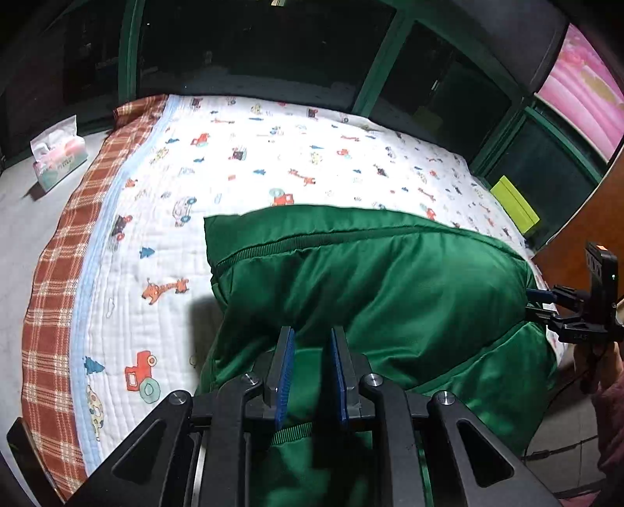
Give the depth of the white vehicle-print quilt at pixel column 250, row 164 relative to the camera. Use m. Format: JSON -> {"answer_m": 0.361}
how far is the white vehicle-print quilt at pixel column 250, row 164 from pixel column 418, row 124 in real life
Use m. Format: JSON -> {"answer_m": 0.597}
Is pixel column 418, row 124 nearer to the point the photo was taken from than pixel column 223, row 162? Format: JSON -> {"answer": false}
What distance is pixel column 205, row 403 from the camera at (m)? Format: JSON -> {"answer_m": 0.065}
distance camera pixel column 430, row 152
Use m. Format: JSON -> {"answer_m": 0.658}
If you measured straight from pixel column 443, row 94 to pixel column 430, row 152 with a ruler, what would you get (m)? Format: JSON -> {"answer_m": 0.213}
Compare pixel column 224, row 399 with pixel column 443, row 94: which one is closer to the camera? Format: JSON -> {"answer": "pixel column 224, row 399"}
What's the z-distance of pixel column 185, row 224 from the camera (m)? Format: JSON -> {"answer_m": 0.258}
